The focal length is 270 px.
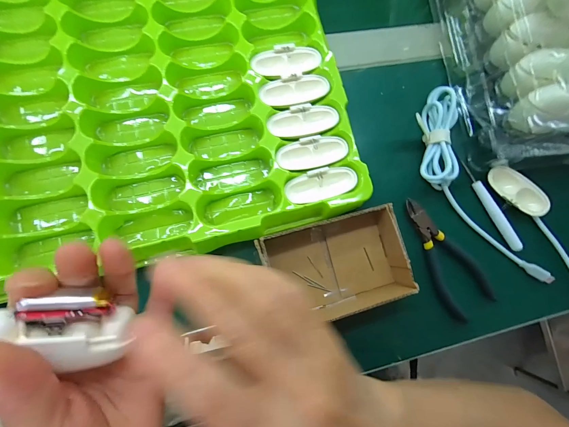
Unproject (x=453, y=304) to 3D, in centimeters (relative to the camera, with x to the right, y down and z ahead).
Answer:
(16.3, 8.8, 26.5)

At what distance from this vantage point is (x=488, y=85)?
0.269 meters

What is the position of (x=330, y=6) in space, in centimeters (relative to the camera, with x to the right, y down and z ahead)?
(8.6, -38.8, 51.4)

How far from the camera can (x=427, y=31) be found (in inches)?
12.09

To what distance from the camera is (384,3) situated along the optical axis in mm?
467

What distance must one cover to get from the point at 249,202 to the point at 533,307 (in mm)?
318

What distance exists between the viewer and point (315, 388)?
12.0 cm

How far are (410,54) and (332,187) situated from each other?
0.198 meters

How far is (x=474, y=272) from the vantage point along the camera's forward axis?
27.4cm

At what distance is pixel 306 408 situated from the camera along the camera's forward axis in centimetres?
11.4

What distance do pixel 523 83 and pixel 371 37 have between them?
0.569 feet

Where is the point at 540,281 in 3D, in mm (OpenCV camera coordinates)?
(268, 71, 286)

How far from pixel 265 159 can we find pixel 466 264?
0.736 ft

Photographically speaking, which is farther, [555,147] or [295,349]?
[555,147]

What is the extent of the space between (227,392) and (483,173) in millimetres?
315

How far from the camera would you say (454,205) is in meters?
0.281

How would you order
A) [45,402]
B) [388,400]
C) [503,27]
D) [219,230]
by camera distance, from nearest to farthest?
[45,402], [388,400], [219,230], [503,27]

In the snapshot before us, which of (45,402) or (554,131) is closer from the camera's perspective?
(45,402)

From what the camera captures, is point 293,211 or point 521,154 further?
point 521,154

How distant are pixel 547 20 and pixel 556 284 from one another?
9.96 inches

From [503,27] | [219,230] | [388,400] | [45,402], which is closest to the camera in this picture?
[45,402]

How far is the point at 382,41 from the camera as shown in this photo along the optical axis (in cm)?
33.3

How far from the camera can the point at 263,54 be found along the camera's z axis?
0.262m
